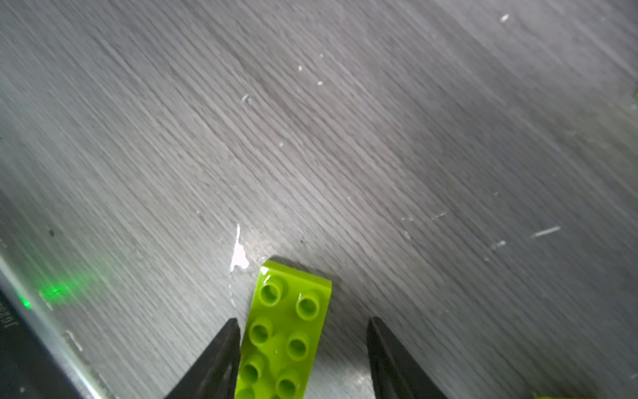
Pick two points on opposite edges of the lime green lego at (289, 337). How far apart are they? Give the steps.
Physical span ~ 2.9 cm
Opposite edges: (246, 328), (317, 344)
Span in pixels = sqrt((317 - 246)**2 + (344 - 328)**2) = 73 px
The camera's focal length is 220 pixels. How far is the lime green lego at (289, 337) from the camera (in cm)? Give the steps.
Depth = focal length * physical span / span in pixels = 220 * 2.9 / 73 = 8.7 cm
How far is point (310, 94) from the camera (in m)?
0.10
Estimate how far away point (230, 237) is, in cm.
10.2
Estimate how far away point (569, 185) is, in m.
0.08
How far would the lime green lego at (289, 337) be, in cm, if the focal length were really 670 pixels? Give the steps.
Depth = focal length * physical span / span in pixels = 670 * 2.9 / 73 = 26.6 cm
